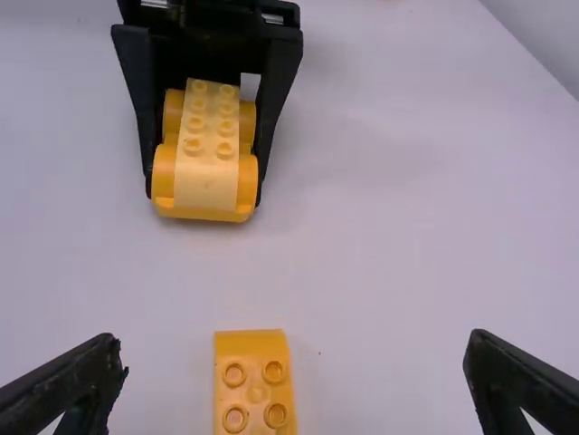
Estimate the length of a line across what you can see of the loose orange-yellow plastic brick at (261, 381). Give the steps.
True size ≈ 3.2 cm
Edge pixels: (213, 381), (292, 381)
Apparent size = 292 − 213 = 79 px
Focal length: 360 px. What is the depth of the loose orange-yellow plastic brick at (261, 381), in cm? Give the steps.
Depth = focal length × true size ÷ apparent size = 360 × 3.2 ÷ 79 = 14.6 cm
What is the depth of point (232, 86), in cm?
21.2
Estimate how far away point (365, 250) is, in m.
0.218
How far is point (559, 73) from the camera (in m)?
0.437
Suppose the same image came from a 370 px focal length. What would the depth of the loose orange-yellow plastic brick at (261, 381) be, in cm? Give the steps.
Depth = focal length × true size ÷ apparent size = 370 × 3.2 ÷ 79 = 15.0 cm
